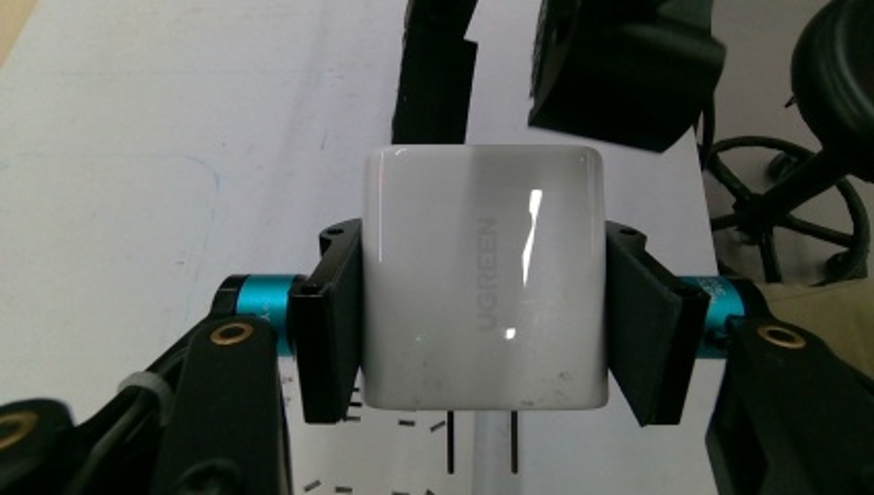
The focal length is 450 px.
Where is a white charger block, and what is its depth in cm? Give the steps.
Position in the image: (483, 240)
Endpoints: (485, 147), (485, 409)
Size in pixels = 409 − 147 = 262 px
Physical size ≈ 5.3 cm
Depth = focal length × physical size / size in pixels = 450 × 5.3 / 262 = 9.1 cm
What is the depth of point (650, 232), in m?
0.258
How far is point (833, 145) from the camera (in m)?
0.523
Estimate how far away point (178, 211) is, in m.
0.284
